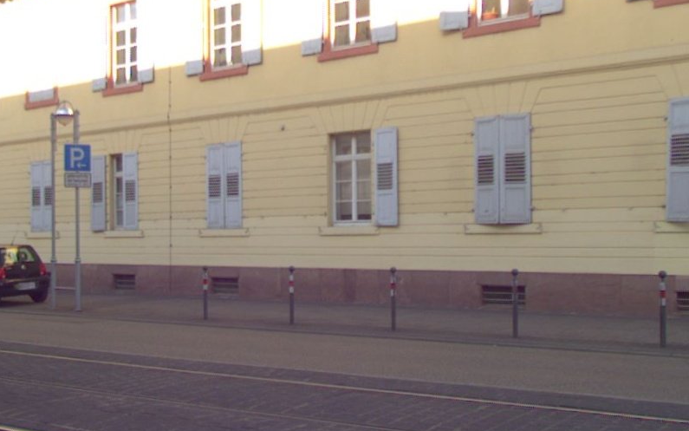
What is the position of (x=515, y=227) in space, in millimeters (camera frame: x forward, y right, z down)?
(16923, 3177, 224)

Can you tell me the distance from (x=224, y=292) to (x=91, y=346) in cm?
846

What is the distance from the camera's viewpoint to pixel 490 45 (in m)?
17.2

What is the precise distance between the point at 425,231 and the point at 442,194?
0.80 m

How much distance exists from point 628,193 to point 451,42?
4.47m

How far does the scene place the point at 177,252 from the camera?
2160 centimetres

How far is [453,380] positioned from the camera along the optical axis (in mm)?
9282

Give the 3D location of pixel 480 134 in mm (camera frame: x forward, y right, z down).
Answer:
(17290, 2584, -1509)

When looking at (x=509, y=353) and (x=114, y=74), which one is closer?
(x=509, y=353)

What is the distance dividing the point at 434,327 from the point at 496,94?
495 centimetres

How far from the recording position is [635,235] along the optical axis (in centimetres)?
1583

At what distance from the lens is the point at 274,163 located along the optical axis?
65.6 feet

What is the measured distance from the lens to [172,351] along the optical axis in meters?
12.0

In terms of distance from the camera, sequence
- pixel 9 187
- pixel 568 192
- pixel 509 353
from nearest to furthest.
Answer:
pixel 509 353 < pixel 568 192 < pixel 9 187

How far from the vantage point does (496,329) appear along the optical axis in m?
14.4

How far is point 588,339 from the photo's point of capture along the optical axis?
12.9 m

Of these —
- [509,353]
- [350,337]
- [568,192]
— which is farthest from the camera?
[568,192]

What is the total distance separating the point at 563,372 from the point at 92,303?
13573mm

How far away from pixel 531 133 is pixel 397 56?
3336 mm

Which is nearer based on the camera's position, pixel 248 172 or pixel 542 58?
pixel 542 58

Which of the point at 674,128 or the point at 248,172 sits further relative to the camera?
the point at 248,172

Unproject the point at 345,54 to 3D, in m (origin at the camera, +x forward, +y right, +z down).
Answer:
(18.95, -0.02, -3.39)

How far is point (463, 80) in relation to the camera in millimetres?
17480
